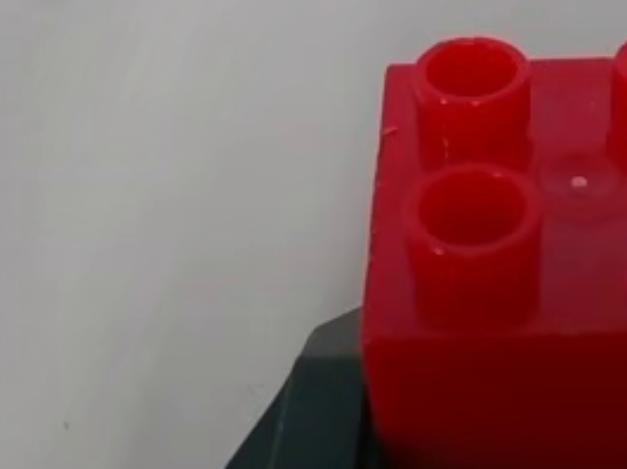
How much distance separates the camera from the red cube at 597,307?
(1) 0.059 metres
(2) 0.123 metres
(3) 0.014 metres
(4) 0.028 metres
1
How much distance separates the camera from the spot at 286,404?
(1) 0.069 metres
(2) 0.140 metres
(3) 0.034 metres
1
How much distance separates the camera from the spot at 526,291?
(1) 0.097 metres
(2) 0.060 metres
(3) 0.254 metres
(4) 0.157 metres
2
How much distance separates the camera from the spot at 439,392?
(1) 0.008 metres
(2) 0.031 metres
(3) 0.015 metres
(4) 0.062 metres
4
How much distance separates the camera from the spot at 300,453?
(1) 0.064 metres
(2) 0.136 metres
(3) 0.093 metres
1
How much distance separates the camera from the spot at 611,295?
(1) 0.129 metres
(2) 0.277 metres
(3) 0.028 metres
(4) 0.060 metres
4
